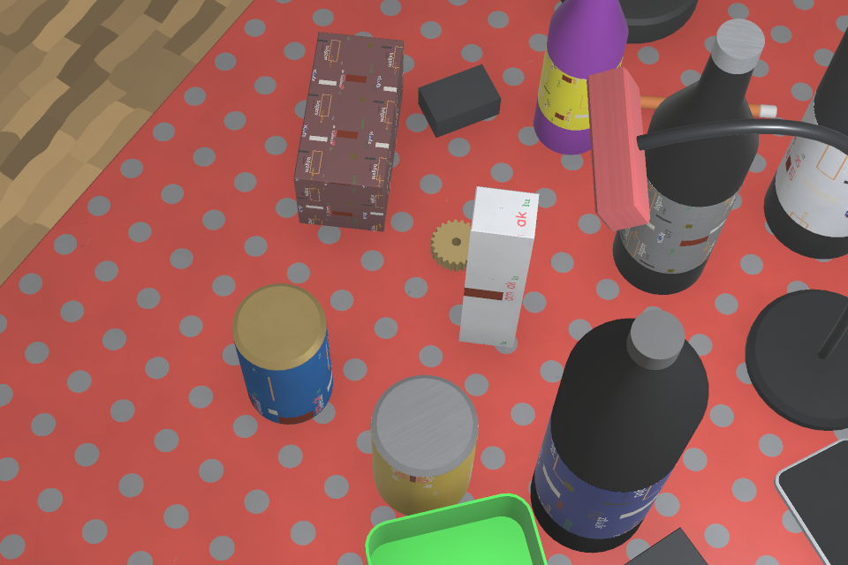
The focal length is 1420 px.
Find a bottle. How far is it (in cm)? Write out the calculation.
Position in the image: (617, 430)
Edges: (557, 395), (676, 464)
Apparent size = √((676 - 557)² + (464 - 395)²) = 138 px
Real size ≈ 8.7 cm
Distance = focal length · real size / apparent size = 1420 · 8.7 / 138 = 89.5 cm
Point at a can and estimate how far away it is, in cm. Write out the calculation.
Position in the image: (283, 352)
Edges: (239, 362), (329, 345)
Apparent size = √((329 - 239)² + (362 - 345)²) = 92 px
Real size ≈ 6.3 cm
Distance = focal length · real size / apparent size = 1420 · 6.3 / 92 = 97.2 cm
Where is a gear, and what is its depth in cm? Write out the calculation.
Position in the image: (448, 243)
Edges: (447, 267), (452, 223)
Apparent size = √((452 - 447)² + (267 - 223)²) = 44 px
Real size ≈ 3.7 cm
Distance = focal length · real size / apparent size = 1420 · 3.7 / 44 = 119.4 cm
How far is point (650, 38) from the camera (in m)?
1.231
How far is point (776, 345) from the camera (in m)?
1.103
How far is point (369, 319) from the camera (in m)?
1.125
